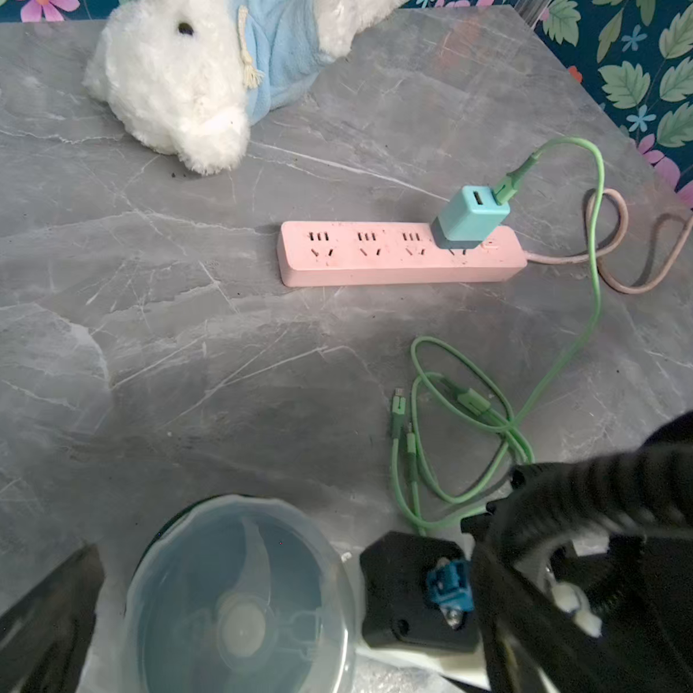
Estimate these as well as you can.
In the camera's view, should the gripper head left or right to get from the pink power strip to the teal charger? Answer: right
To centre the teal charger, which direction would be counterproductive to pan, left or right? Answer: left
